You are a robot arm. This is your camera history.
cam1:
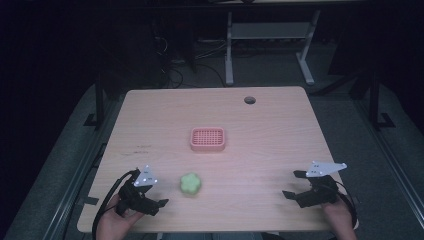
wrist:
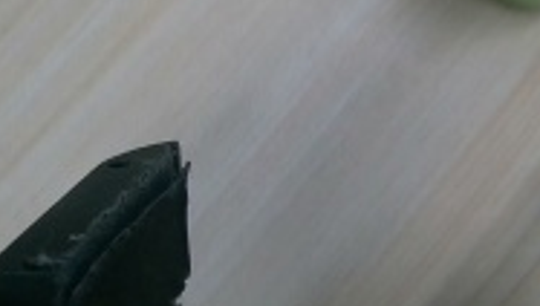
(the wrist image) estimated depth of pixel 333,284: 14.0 centimeters
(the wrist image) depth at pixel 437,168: 14.1 centimeters
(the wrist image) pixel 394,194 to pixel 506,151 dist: 2.8 centimeters
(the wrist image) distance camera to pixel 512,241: 13.3 centimeters
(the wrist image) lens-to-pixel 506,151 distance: 13.8 centimeters
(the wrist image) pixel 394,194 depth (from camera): 14.2 centimeters
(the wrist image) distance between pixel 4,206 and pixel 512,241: 12.1 centimeters
